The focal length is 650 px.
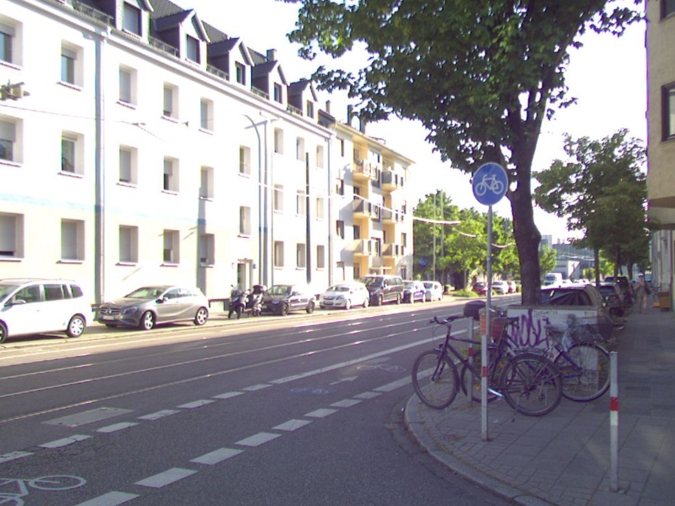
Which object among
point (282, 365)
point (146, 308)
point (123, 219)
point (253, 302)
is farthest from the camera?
point (253, 302)

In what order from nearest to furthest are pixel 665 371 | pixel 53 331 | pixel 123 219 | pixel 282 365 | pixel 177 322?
1. pixel 665 371
2. pixel 282 365
3. pixel 53 331
4. pixel 177 322
5. pixel 123 219

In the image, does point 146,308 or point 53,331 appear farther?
point 146,308

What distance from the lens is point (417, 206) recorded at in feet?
210

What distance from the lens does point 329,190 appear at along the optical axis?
42.2 m

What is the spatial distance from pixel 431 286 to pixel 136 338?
3474cm

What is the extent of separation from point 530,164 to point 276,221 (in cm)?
2736

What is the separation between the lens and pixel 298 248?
128 ft

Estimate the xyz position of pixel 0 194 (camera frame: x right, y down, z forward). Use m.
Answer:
(-10.70, -1.81, 20.85)

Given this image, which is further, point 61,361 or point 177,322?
point 177,322

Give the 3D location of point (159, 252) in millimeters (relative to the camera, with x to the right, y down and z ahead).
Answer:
(-7489, 3, 27415)

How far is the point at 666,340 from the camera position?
13.0 meters

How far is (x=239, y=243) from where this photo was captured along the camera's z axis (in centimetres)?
3282

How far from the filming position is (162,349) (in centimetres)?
1387

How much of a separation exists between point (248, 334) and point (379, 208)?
33993 millimetres

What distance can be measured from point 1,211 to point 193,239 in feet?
30.6

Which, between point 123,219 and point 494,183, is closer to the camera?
point 494,183

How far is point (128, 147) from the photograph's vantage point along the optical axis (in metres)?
26.5

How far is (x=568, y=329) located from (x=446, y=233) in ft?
201

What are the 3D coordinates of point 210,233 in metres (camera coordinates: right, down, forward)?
(-6.04, -0.90, 30.82)

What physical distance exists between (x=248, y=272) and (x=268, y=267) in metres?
1.65

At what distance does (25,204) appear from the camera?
2169 cm

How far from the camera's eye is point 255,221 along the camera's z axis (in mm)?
34274
